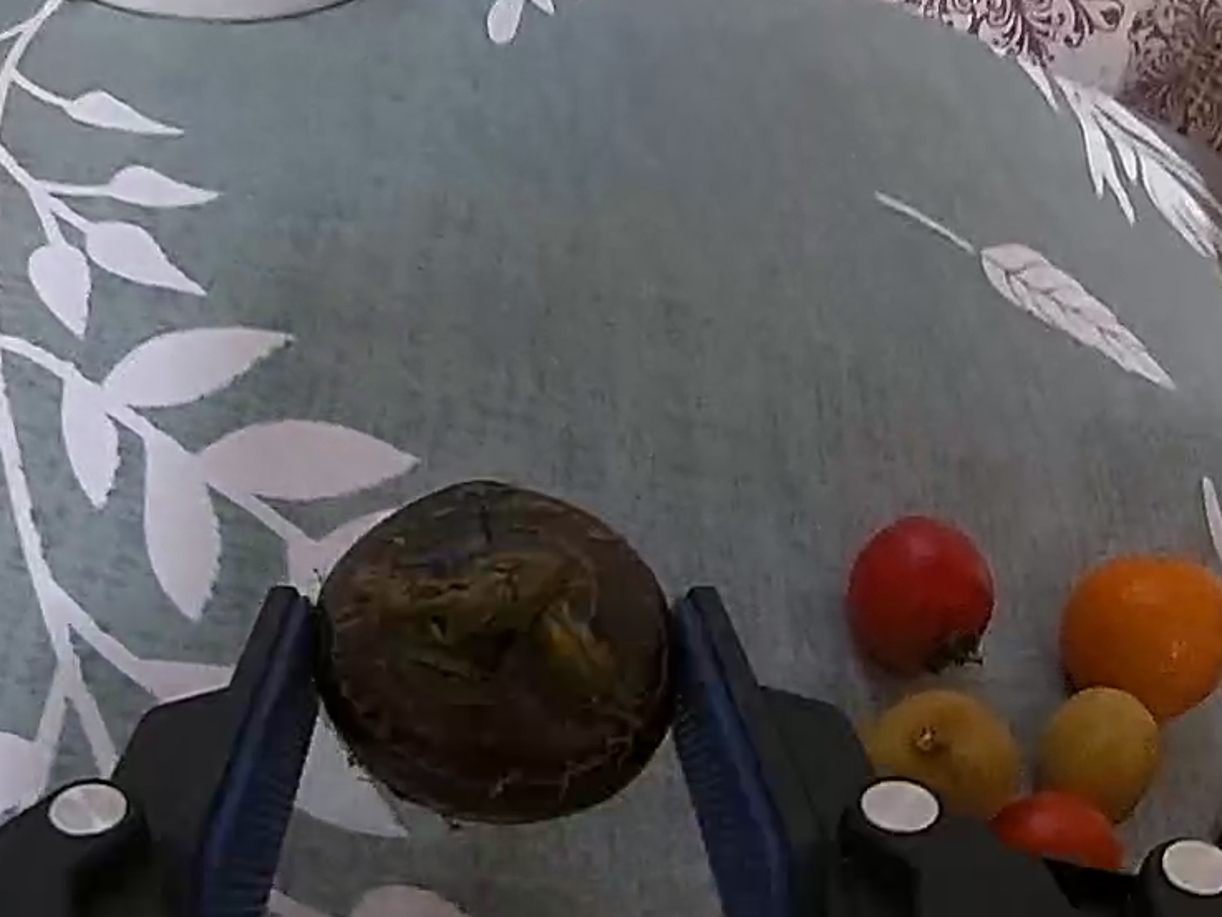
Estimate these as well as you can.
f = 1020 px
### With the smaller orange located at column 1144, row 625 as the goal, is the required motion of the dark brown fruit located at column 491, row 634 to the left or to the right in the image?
Right

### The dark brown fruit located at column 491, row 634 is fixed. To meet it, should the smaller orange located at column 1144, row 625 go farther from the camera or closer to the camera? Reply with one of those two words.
Closer

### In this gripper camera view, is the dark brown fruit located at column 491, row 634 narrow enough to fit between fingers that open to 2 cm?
No

